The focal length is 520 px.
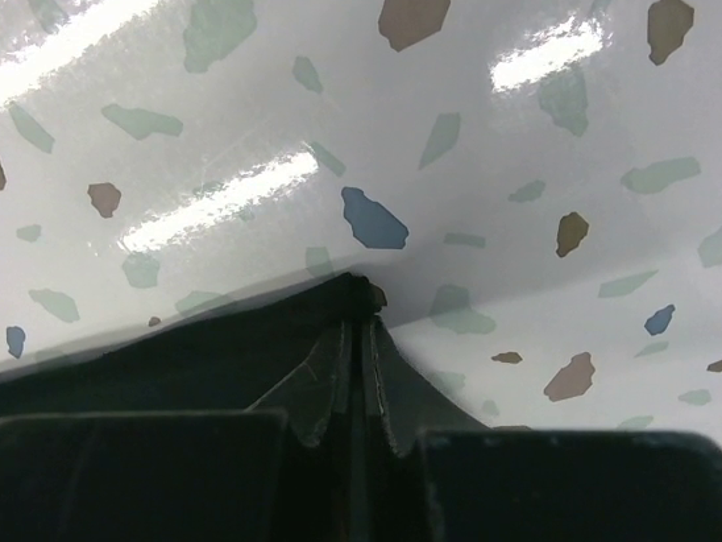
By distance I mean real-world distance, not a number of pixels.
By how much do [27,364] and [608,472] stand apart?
0.649 feet

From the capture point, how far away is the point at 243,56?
109 millimetres

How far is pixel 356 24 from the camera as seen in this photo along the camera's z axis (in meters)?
0.104

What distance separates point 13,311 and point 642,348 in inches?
7.59

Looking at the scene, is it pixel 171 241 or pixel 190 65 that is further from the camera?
pixel 171 241

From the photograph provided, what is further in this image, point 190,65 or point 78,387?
point 78,387

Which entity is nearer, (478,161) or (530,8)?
(530,8)

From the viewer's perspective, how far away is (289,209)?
5.17 inches

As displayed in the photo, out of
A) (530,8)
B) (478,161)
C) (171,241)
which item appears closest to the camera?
(530,8)

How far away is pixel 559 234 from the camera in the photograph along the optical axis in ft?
0.423

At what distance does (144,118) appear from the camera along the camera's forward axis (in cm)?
12.0

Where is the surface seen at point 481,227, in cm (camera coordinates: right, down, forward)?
(3.0, -1.1, 13.0)

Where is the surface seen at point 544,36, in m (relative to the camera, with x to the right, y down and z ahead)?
(0.037, -0.047, 0.102)

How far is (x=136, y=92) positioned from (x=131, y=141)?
0.042 ft

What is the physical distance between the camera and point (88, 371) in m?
0.175

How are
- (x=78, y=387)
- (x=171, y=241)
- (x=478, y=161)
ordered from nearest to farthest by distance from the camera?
(x=478, y=161), (x=171, y=241), (x=78, y=387)

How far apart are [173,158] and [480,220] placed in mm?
77

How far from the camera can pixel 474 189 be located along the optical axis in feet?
0.406

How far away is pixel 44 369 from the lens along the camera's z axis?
17.9cm

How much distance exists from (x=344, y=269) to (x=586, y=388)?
0.283 ft

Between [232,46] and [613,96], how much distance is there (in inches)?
3.19

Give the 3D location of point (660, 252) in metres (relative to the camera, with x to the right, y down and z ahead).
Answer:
(0.076, -0.005, 0.130)

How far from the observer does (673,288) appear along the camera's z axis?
0.446ft
